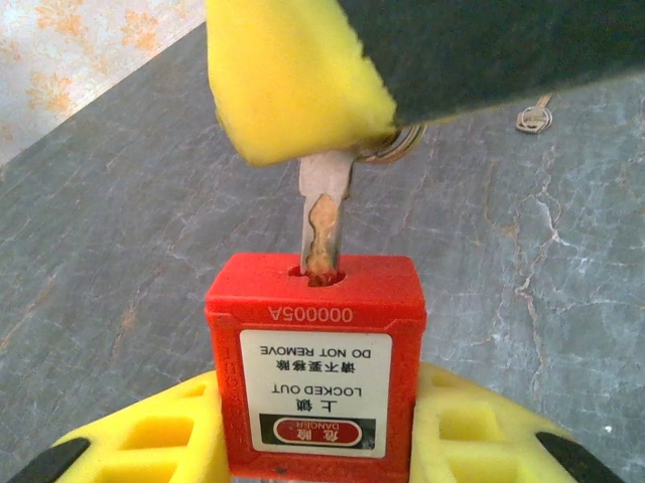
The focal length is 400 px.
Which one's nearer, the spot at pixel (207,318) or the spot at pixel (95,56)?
The spot at pixel (207,318).

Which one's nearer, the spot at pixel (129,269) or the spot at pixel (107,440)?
The spot at pixel (107,440).

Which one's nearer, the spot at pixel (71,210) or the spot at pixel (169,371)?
The spot at pixel (169,371).

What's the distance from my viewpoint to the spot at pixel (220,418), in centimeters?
7.1 centimeters.

